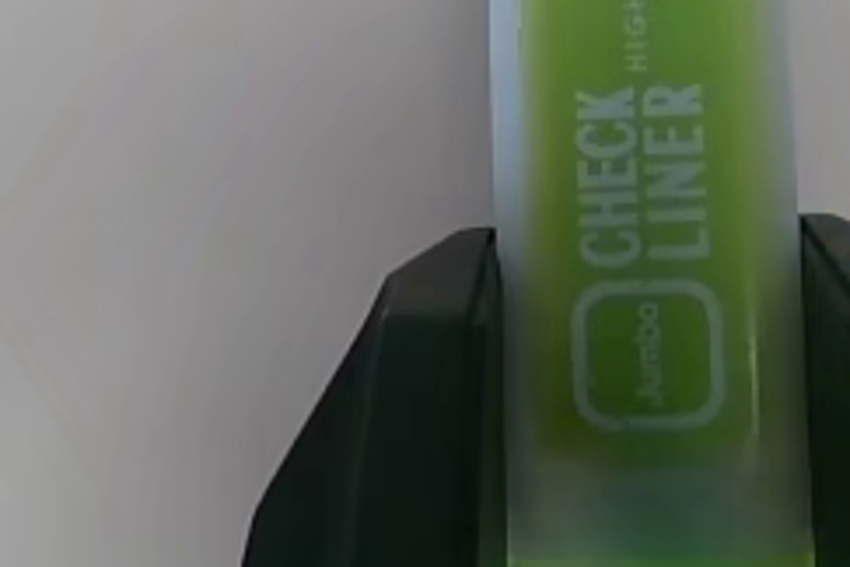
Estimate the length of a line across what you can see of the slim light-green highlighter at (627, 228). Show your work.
True size ≈ 2.4 cm
Edges: (500, 236), (797, 219)
Apparent size = √((797 − 500)² + (236 − 219)²) = 297 px
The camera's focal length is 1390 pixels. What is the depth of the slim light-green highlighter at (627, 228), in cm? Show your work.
Distance = focal length × true size ÷ apparent size = 1390 × 2.4 ÷ 297 = 11.2 cm
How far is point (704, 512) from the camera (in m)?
0.107
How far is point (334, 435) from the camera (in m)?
0.092
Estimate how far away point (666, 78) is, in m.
0.111
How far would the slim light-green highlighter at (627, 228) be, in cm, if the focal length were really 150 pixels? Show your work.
Distance = focal length × true size ÷ apparent size = 150 × 2.4 ÷ 297 = 1.2 cm
